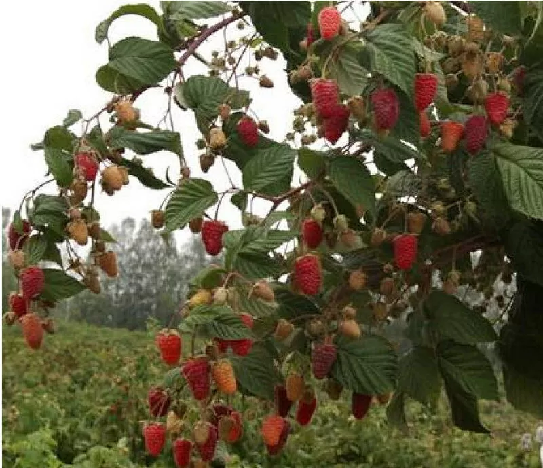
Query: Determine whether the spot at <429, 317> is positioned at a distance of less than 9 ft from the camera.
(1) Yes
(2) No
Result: 1
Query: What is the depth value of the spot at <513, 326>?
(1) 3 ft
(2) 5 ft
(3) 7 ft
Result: 2
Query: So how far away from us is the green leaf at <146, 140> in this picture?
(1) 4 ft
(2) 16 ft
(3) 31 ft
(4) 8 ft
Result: 1
